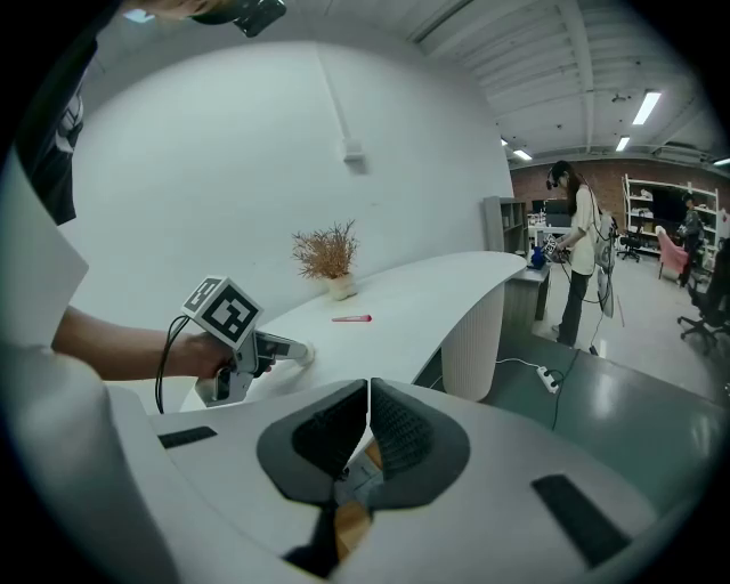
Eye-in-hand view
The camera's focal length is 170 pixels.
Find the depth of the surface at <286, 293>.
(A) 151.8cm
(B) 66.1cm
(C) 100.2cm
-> (B)
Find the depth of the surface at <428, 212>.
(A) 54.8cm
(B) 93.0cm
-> (B)
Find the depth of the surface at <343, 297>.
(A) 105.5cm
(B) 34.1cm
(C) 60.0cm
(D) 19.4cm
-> (C)
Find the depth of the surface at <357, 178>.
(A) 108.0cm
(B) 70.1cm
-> (B)
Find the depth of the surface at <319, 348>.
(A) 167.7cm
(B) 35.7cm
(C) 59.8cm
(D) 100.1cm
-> (B)
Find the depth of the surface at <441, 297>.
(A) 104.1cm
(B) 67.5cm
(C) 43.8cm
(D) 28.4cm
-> (C)
